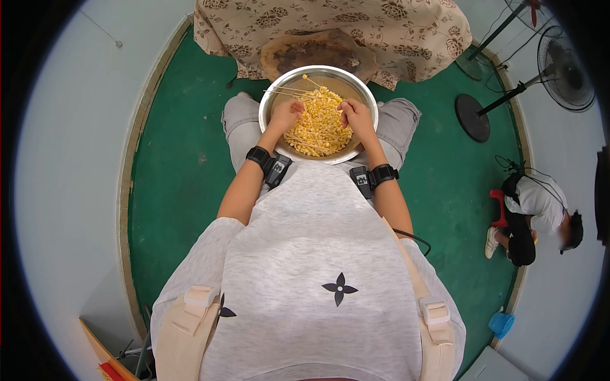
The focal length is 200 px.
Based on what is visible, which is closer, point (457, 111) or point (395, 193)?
point (395, 193)

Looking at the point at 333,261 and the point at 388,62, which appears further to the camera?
the point at 388,62

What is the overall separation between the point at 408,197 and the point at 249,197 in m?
0.929

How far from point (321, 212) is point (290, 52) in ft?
2.403

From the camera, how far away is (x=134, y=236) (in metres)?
0.935

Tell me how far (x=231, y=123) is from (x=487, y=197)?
1642 mm

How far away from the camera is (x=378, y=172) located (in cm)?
38.3

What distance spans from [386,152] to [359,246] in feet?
1.017

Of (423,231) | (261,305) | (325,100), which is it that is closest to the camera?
(261,305)

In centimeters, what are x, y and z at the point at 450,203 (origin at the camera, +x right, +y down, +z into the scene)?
(85.2, 4.6, 101.7)

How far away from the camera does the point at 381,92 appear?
1.081 metres

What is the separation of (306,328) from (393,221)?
0.262 m

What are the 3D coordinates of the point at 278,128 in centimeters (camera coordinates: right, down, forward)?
(-8.2, -15.2, 41.7)

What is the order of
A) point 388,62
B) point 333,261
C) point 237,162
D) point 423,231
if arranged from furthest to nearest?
point 423,231
point 388,62
point 237,162
point 333,261

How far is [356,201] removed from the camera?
35.4 cm

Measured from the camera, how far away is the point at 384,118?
49.3cm

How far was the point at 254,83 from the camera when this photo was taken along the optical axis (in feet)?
3.385

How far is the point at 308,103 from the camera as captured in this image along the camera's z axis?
1.753 feet

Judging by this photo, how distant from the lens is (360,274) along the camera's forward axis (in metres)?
0.200

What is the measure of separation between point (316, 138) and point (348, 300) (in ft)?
1.420

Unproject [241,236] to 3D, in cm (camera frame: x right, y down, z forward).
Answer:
(-9.7, 5.4, 24.5)

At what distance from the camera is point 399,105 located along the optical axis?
51.8cm
